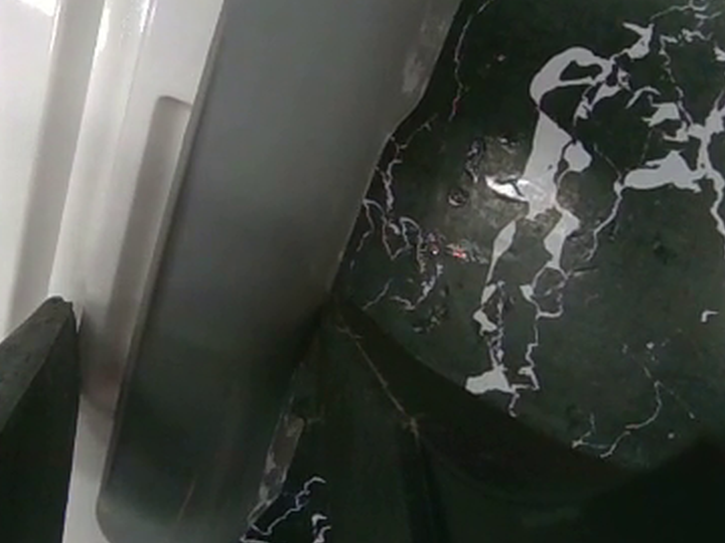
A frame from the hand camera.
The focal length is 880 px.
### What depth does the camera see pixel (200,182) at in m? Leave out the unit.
0.122

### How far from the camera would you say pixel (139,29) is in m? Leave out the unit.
0.120

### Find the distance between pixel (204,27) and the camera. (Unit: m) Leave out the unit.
0.116

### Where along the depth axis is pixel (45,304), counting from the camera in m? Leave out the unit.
0.133

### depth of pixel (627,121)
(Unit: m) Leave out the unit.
0.258

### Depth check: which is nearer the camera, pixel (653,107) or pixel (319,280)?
pixel (319,280)

